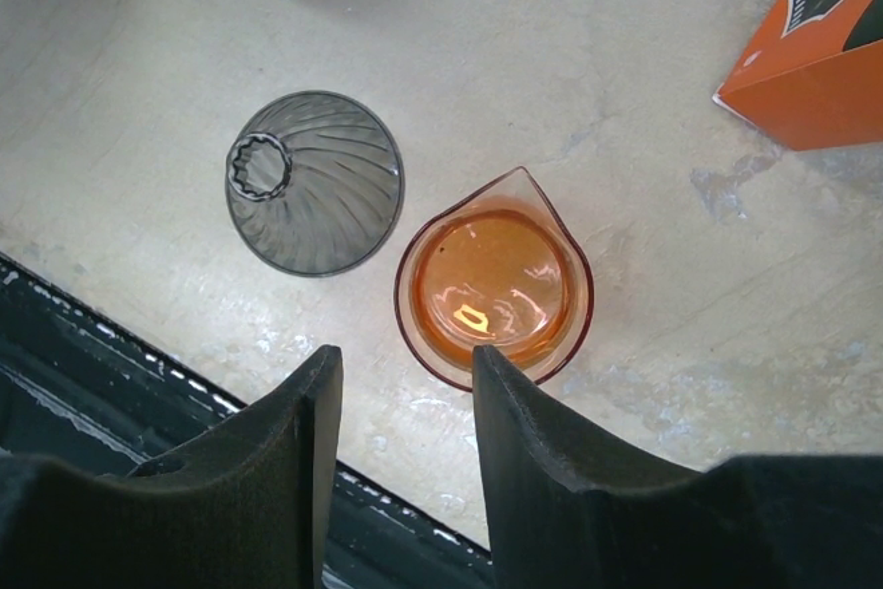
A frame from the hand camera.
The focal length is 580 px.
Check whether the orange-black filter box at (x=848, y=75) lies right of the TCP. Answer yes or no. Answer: Yes
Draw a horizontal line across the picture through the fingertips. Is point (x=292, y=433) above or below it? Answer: Below
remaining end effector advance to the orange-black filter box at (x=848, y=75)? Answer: 4.9 inches
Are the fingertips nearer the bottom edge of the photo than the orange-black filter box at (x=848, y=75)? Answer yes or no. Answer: Yes
